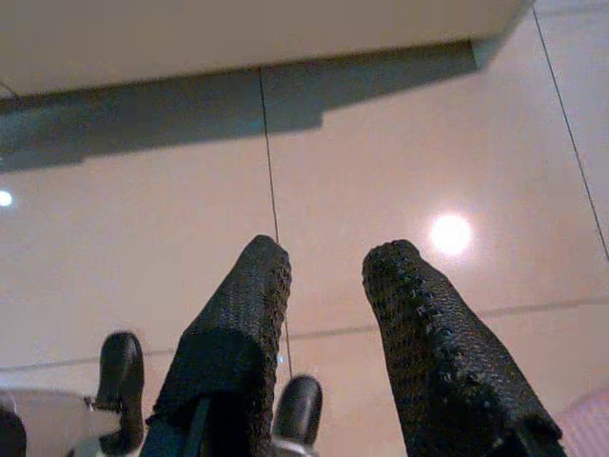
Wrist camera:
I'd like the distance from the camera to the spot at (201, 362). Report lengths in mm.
I'd say 60 mm.
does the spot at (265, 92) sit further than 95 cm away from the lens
No
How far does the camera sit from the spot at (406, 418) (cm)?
The camera is 7.3 cm from the spot at (406, 418).
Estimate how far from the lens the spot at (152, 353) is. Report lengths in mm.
The spot at (152, 353) sits about 636 mm away.
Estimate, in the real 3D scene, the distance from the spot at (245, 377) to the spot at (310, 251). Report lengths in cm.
About 61.5 cm.
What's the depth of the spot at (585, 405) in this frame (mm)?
571 mm.
